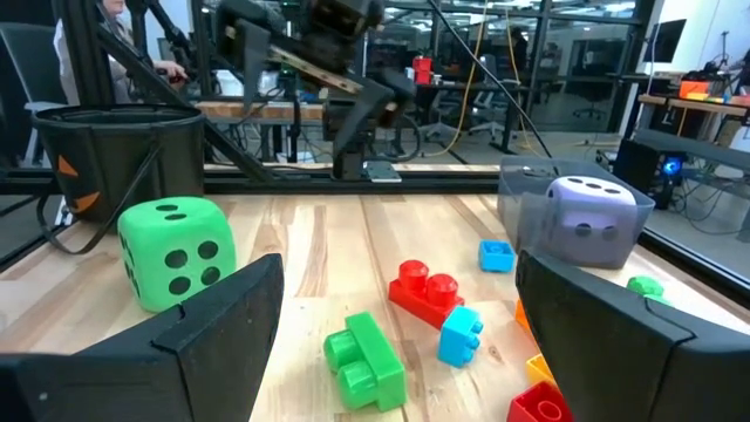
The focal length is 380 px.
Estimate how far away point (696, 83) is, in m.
2.902
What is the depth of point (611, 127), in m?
5.027
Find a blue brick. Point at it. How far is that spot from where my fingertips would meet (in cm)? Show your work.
Where the fingertips would meet: pixel (409, 272), depth ≈ 10.9 cm
Blue brick: pixel (462, 326), depth ≈ 28.2 cm
Forward = object depth - fingertip depth = 28.2 - 10.9 = 17.3 cm
Right of the fingertips ≈ 5.6 cm
Down from the fingertips ≈ 7.0 cm
Total distance = √(forward² + right² + down²) = √(17.3² + 5.6² + 7.0²) = 19.5 cm
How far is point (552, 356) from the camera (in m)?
0.090
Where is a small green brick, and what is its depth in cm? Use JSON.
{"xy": [641, 283], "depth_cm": 33.5}
